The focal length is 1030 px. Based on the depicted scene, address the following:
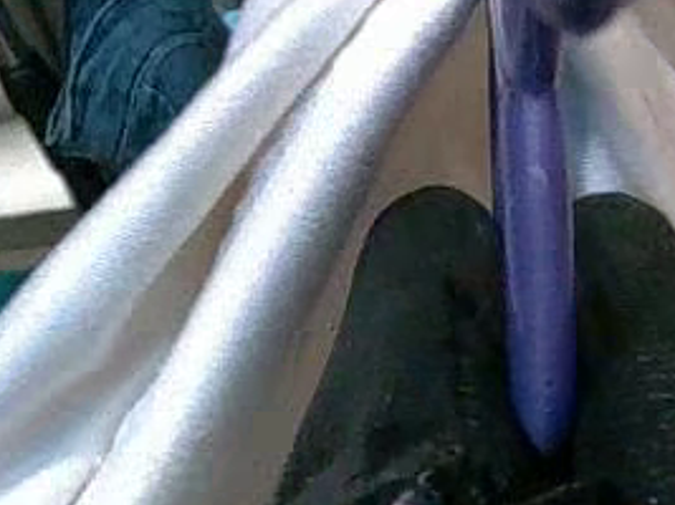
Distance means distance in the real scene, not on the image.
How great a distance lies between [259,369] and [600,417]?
4.2 centimetres

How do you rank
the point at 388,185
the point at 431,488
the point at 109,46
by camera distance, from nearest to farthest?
1. the point at 431,488
2. the point at 388,185
3. the point at 109,46

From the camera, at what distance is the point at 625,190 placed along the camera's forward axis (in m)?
0.09

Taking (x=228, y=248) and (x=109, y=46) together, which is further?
(x=109, y=46)

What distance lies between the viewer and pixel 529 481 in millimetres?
65

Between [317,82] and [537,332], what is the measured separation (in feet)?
0.14

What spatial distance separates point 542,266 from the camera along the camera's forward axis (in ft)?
0.24

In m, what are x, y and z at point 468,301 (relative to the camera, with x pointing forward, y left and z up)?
(0.073, -0.010, -0.003)

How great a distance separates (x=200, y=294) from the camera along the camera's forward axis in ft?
0.36

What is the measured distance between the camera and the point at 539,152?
75 mm

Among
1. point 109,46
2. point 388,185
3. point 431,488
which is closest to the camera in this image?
point 431,488

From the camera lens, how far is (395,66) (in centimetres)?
9.8

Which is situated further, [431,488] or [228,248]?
[228,248]

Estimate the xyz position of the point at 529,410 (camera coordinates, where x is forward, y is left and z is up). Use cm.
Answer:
(6.9, -1.3, -1.1)

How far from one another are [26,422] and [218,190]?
0.04m

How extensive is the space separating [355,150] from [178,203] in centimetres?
2.0

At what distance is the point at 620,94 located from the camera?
102mm

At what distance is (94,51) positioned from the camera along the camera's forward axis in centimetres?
43.3

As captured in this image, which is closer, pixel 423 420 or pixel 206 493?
pixel 423 420

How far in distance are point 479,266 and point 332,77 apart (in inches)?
1.23

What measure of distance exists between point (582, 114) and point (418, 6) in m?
0.02

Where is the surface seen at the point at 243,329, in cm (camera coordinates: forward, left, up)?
(9.8, 0.8, -0.7)

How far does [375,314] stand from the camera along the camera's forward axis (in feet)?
0.24
